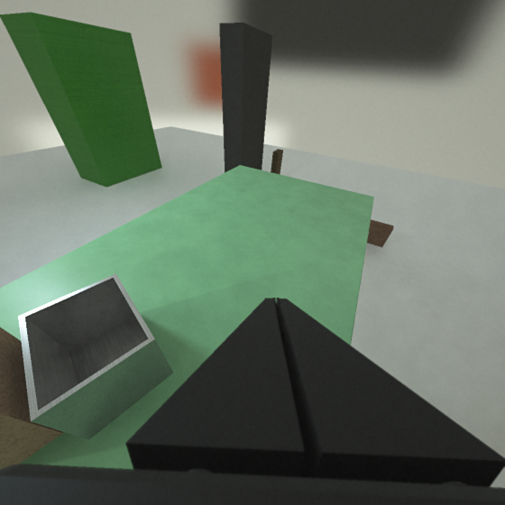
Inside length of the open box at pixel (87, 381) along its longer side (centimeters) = 10
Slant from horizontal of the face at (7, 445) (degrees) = 90
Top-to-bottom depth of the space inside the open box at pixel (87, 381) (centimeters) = 8
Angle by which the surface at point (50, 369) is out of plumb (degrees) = 0
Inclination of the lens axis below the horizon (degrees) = 41
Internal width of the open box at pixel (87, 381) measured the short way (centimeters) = 8
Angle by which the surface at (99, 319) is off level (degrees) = 90
